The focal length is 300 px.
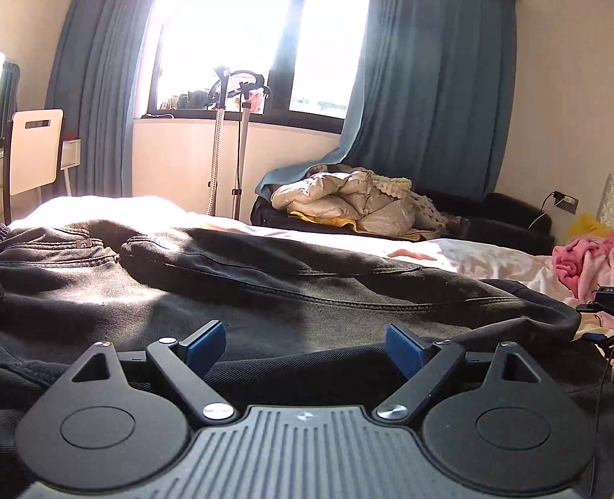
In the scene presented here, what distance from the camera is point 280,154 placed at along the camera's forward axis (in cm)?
162.5

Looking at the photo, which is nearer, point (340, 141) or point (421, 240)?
point (421, 240)

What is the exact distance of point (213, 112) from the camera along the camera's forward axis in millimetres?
1556

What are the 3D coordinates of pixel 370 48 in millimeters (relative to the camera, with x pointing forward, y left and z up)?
(1351, -355, 1120)

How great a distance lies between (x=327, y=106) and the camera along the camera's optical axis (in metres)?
1.678

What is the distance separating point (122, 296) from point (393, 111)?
1.667m

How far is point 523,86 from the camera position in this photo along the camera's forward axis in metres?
1.395

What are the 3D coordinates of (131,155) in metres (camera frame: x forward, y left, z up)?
(1.466, 1.033, 0.561)

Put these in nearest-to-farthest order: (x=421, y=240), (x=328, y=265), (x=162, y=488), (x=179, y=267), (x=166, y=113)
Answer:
(x=162, y=488), (x=179, y=267), (x=328, y=265), (x=421, y=240), (x=166, y=113)

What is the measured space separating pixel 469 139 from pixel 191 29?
1.951m

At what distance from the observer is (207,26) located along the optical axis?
55.63 inches

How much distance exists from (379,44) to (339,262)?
5.185ft

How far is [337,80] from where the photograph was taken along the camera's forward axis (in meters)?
1.615

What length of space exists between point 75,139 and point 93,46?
1.948 ft

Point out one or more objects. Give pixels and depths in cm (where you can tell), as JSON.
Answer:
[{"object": "beige puffer jacket", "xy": [348, 200], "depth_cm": 126.6}, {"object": "chair", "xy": [33, 148]}, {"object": "steamer stand", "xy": [243, 148], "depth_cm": 125.5}]

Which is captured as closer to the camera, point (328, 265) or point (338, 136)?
point (328, 265)

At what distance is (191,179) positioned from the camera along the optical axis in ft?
5.177

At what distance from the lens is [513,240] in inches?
43.51
